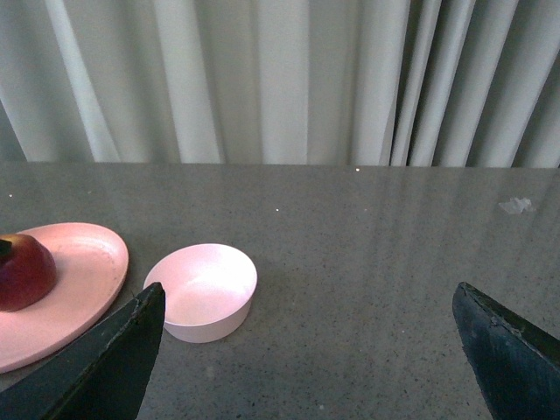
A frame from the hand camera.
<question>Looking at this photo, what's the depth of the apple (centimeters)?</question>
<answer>38.9</answer>
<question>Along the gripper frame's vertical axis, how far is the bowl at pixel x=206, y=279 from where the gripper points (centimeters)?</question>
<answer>22.4 down</answer>
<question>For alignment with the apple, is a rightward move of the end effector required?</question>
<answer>No.</answer>
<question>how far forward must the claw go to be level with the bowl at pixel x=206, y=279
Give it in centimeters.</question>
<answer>26.5</answer>
